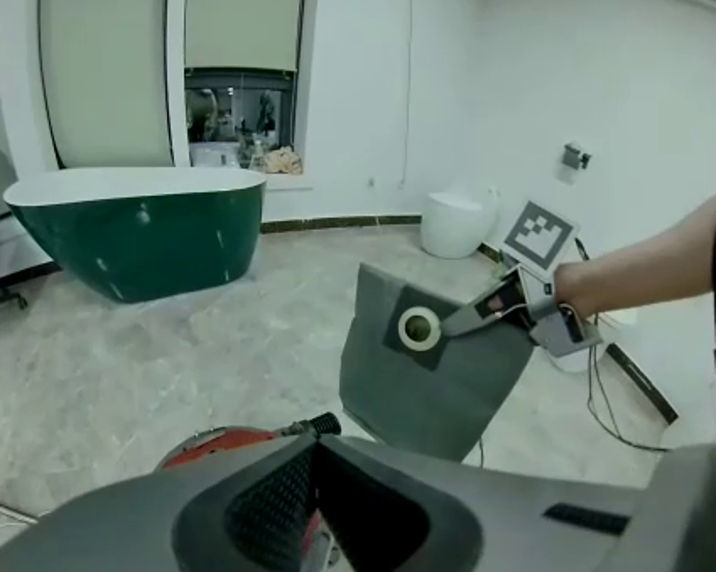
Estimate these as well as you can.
How long would a straight line from the bag located at (433, 363) to the surface at (299, 274) be? It's about 48.1 inches.
Which is farther out, the bag located at (433, 363) or the green bathtub located at (141, 220)? That's the green bathtub.
the depth at the surface at (299, 274)? Approximately 57.9 inches.
The surface at (299, 169) is how far from the camera? Approximately 69.1 inches.
distance from camera to the surface at (526, 373)? The surface at (526, 373) sits about 46.0 inches away.
Which has more distance from the camera: the surface at (203, 159) or the surface at (179, 275)? The farther one is the surface at (203, 159).
Looking at this photo, what's the depth of the surface at (205, 277)? 44.9 inches from the camera.
How far does the surface at (159, 161) lie from the point of view of this shot? About 50.4 inches.
